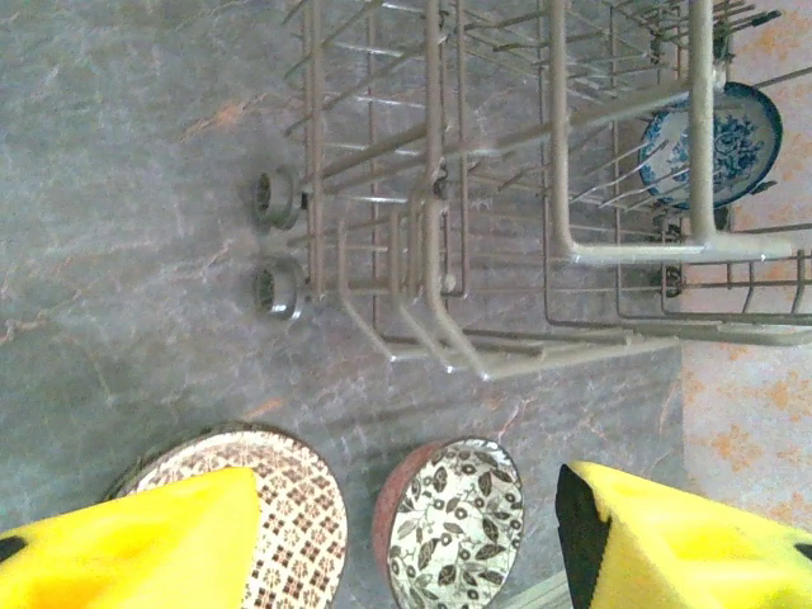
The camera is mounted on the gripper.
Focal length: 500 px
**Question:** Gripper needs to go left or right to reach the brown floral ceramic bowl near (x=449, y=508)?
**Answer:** right

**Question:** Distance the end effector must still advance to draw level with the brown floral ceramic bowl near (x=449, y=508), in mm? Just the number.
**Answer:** 193

